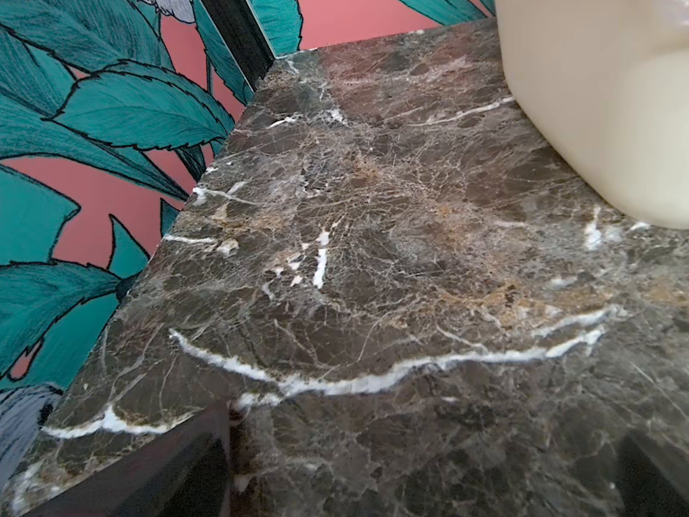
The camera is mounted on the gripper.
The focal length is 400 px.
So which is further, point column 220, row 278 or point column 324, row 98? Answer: Point column 324, row 98.
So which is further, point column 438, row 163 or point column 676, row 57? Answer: Point column 438, row 163.
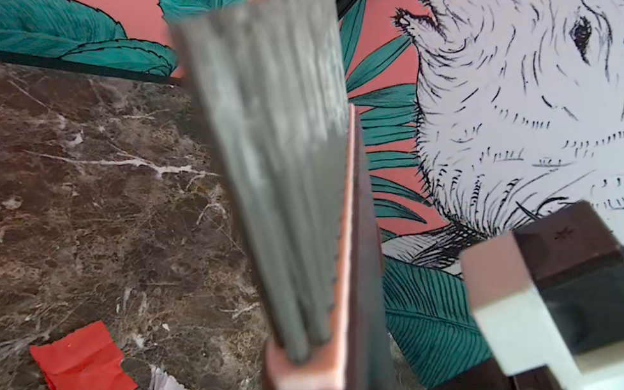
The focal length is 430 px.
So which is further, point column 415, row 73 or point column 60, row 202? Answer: Point column 415, row 73.
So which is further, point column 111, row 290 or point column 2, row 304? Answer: Point column 111, row 290.
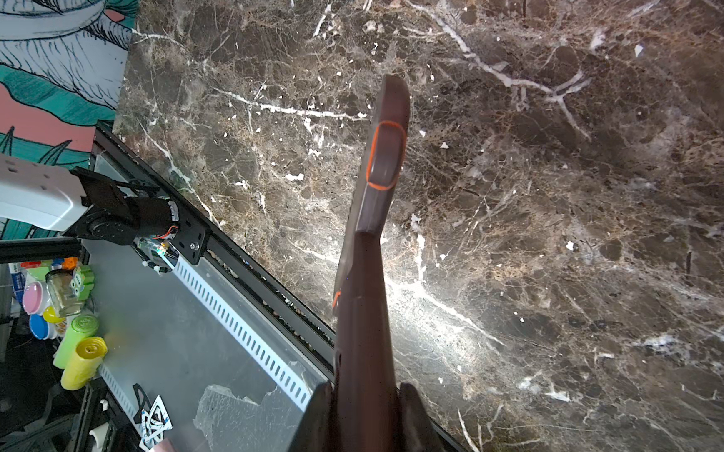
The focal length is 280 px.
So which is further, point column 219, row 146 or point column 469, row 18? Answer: Point column 219, row 146.
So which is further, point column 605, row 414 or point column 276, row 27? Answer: Point column 276, row 27.
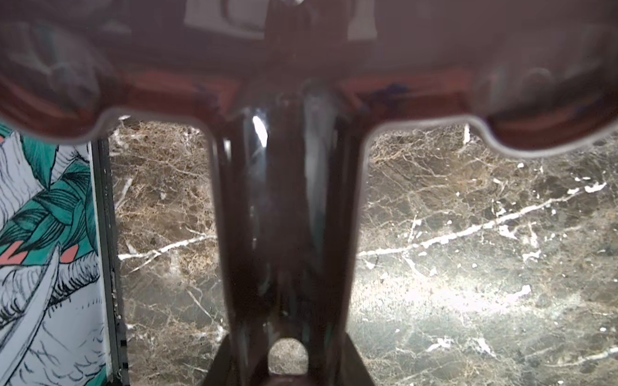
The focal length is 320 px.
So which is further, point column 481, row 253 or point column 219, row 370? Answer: Point column 481, row 253.
